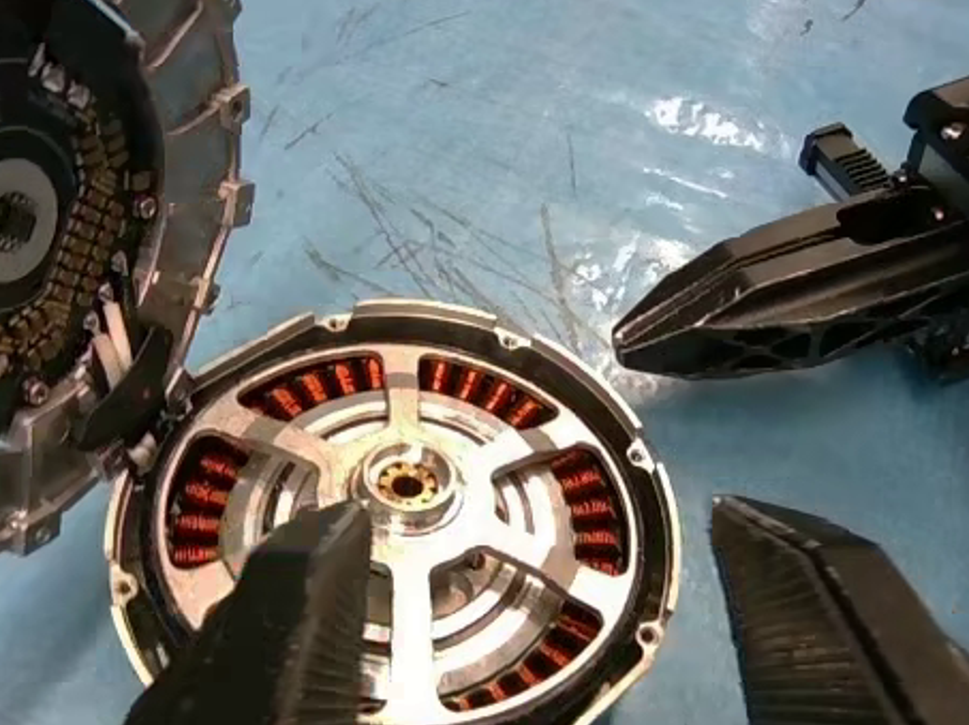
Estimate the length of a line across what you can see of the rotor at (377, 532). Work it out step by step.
Actual size ≈ 9.2 cm
Endpoints: (195, 393), (609, 710)
Size in the image = sqrt((609 - 195)^2 + (710 - 393)^2) = 521 px
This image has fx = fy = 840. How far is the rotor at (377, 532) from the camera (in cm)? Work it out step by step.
Depth = focal length * actual size / size in the image = 840 * 9.2 / 521 = 14.8 cm
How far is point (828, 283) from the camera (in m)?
0.18
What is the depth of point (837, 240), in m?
0.18
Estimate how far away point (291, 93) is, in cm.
26.5
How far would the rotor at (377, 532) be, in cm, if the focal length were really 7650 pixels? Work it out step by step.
Depth = focal length * actual size / size in the image = 7650 * 9.2 / 521 = 135.1 cm
